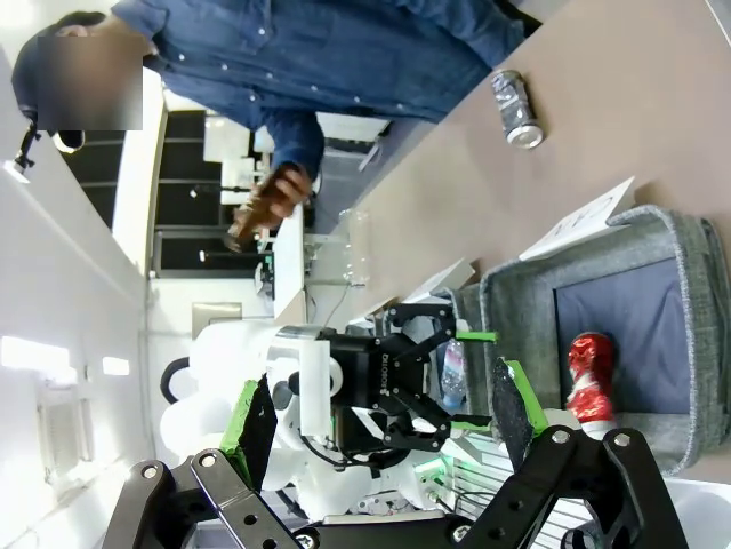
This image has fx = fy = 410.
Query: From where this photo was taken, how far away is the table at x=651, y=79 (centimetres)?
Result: 33.7cm
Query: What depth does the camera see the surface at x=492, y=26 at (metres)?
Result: 0.572m
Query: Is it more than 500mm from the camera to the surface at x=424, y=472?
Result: Yes
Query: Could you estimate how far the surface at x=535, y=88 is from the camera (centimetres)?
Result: 52.3cm
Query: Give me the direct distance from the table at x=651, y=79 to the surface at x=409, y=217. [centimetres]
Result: 64.2cm
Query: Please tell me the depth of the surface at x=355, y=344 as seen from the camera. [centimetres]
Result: 38.7cm
